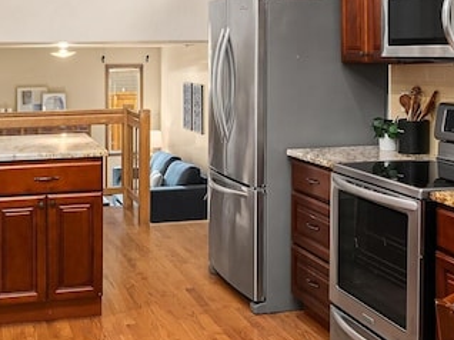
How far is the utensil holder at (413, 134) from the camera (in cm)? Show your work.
Opposite edges: (413, 120), (413, 154)
Actual size across the line of sight: about 17.4 cm
Size in the image = 154 - 120 = 34 px
Focal length: about 770 px
Distance from the camera = focal length * actual size / size in the image = 770 * 17.4 / 34 = 394.1 cm
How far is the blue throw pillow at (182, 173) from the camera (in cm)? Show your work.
Opposite edges: (163, 178), (201, 178)
Actual size across the line of sight: about 40.3 cm
Size in the image = 201 - 163 = 38 px
Distance from the camera = focal length * actual size / size in the image = 770 * 40.3 / 38 = 816.6 cm
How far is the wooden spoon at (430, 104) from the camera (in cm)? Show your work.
Opposite edges: (435, 90), (424, 119)
Actual size across the line of sight: about 16.1 cm
Size in the image = sqrt((435 - 424)^2 + (119 - 90)^2) = 31 px
Distance from the camera = focal length * actual size / size in the image = 770 * 16.1 / 31 = 399.9 cm
